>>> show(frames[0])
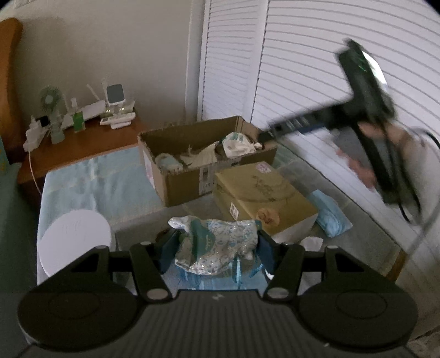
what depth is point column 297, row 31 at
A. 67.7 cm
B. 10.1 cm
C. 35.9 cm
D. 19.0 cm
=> C
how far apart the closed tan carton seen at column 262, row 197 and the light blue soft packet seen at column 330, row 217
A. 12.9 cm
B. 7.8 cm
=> A
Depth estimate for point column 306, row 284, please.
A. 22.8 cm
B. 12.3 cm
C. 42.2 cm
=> A
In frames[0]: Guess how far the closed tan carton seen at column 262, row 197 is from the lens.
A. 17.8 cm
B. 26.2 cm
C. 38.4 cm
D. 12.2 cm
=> B
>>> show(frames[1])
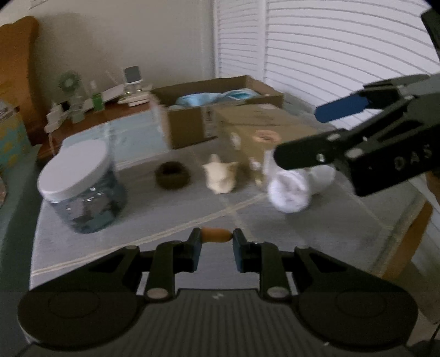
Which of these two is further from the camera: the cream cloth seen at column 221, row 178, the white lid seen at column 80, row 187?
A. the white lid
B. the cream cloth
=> B
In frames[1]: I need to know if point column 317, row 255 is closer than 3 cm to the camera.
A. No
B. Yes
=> A
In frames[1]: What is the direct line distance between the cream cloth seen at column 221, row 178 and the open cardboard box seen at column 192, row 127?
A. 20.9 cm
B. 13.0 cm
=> B
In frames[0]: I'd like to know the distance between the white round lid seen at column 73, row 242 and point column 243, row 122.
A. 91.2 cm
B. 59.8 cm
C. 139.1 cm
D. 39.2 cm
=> D
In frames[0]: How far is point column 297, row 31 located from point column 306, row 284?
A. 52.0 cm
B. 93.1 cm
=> A
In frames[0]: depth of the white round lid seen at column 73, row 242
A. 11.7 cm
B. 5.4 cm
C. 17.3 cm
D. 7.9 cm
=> C
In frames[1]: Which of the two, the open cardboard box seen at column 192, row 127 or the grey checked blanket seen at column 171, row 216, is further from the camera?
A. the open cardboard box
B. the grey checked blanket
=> A
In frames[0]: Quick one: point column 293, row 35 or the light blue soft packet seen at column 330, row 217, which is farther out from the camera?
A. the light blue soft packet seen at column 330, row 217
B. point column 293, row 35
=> B
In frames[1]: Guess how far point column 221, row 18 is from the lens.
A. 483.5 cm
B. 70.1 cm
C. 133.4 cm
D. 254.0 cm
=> B
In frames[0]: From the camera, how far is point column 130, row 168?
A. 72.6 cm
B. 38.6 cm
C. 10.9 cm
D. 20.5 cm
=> B
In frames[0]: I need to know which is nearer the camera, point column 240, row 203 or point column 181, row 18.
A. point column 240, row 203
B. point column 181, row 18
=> A
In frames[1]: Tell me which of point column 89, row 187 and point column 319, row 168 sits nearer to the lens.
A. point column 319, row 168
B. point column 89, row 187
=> B
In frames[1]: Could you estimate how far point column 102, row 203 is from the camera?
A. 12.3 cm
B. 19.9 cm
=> B
